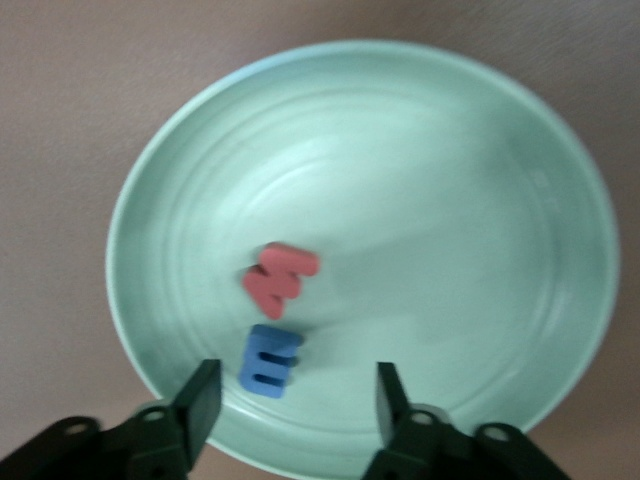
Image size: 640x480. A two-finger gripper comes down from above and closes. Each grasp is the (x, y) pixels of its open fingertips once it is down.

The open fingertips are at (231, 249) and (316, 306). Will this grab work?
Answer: Yes

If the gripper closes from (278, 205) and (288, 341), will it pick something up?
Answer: No

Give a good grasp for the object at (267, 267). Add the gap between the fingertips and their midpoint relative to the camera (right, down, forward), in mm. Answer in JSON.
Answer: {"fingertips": [[234, 243], [320, 302]], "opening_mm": 47, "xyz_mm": [-20, 13, 175]}

